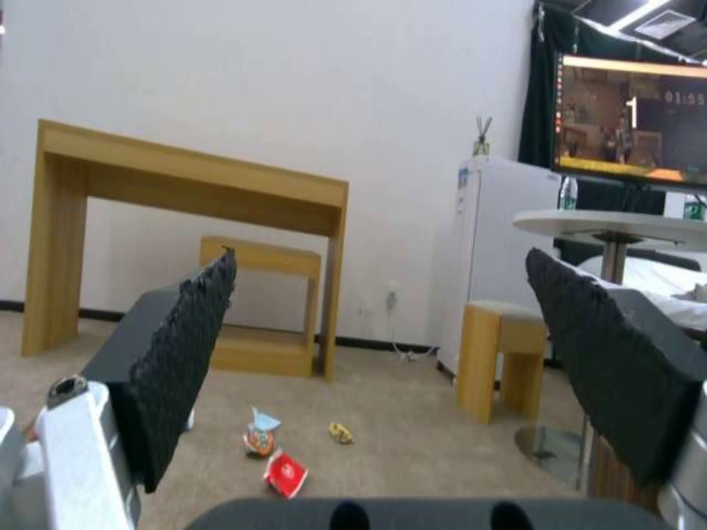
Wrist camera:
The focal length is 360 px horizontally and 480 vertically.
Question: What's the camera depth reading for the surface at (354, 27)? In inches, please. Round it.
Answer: 91 inches

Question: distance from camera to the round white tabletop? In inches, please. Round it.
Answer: 45 inches

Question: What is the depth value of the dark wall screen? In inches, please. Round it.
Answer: 45 inches

